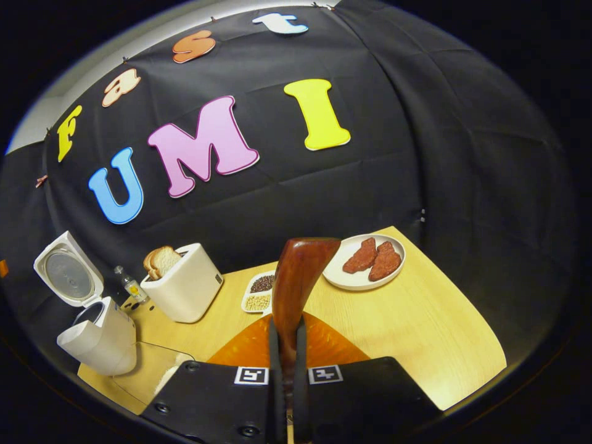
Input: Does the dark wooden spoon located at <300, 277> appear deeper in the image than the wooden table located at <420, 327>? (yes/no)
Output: No.
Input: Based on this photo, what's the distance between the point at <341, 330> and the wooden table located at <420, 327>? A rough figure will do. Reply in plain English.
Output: Roughly 13 cm in a straight line.
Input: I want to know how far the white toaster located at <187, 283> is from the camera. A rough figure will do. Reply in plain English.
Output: About 41 cm.
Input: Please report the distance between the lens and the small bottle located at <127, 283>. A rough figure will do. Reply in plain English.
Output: The small bottle located at <127, 283> sits about 50 cm away.
